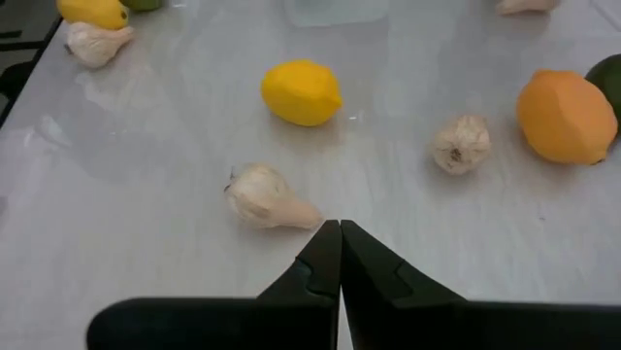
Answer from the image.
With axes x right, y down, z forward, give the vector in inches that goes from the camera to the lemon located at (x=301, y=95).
(-0.3, -2.4, 9.4)
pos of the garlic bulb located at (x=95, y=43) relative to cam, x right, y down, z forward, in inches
(-8.3, -5.1, 11.9)
